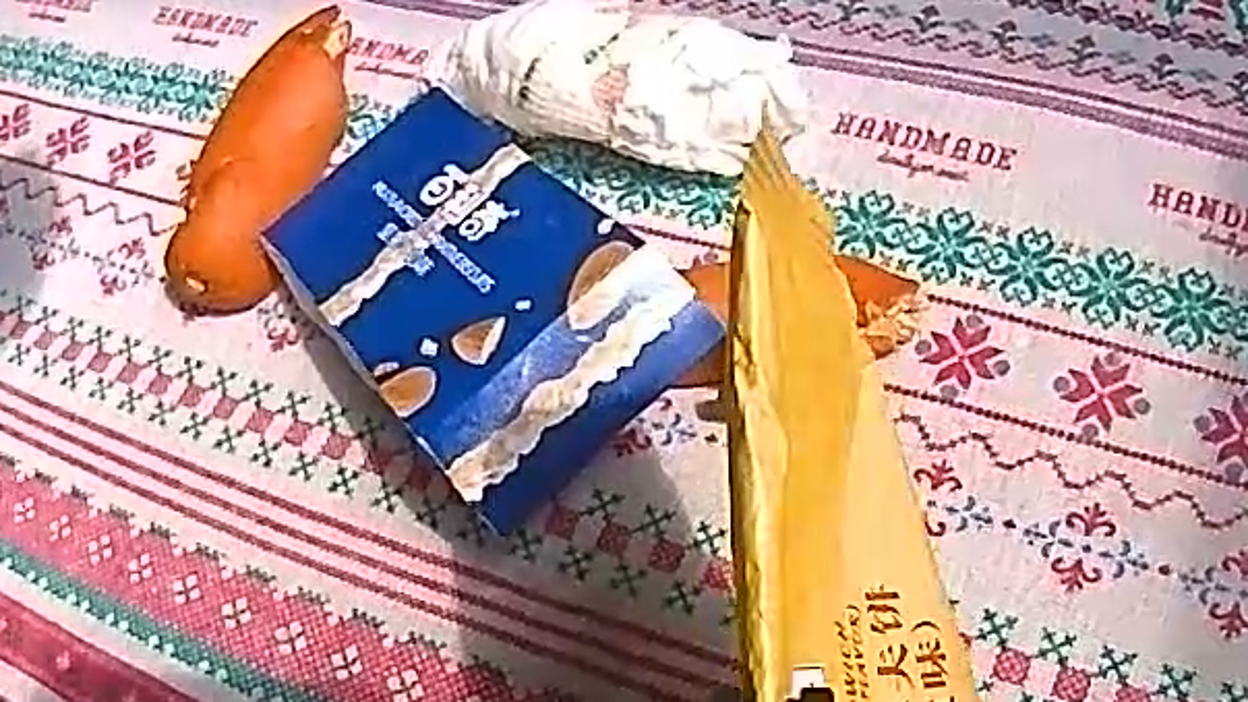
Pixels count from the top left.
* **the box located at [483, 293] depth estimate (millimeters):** 239
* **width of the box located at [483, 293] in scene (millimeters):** 54
